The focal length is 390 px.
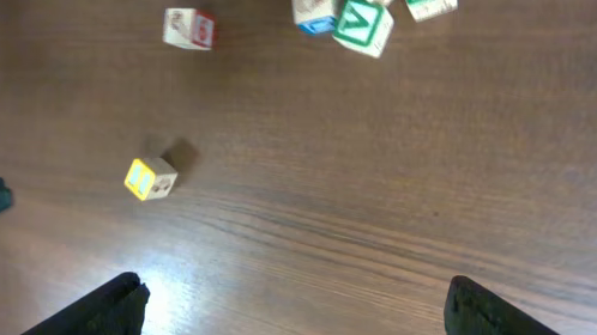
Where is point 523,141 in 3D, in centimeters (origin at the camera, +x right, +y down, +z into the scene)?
(14.9, -1.7, 25.7)

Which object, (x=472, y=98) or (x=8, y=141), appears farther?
(x=8, y=141)

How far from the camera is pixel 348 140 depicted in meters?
0.307

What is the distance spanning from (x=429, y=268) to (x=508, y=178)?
84mm

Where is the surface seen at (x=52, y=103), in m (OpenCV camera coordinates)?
(-0.297, -0.078, 0.459)

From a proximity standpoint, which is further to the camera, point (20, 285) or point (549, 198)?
point (20, 285)

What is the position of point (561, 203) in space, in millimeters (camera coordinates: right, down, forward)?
(168, 23, 250)

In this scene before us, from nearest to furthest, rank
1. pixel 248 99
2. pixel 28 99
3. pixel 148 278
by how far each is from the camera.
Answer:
1. pixel 248 99
2. pixel 148 278
3. pixel 28 99

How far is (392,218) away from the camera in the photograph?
0.296 metres

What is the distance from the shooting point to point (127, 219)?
1.352 ft

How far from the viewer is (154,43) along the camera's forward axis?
1.269ft

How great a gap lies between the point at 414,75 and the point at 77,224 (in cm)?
40.1

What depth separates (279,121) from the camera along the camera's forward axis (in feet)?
1.088

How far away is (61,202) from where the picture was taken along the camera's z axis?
45.8 cm

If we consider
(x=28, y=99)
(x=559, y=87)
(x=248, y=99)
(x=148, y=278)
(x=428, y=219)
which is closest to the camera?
(x=559, y=87)

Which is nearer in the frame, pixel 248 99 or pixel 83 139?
pixel 248 99

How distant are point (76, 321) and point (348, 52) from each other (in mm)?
275

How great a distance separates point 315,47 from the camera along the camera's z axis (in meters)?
0.315

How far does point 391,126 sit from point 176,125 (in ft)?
0.683

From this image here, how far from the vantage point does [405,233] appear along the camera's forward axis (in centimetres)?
29.2

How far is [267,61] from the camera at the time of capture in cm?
33.3

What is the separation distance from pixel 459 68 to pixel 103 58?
363 mm

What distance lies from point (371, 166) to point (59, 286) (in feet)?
1.338
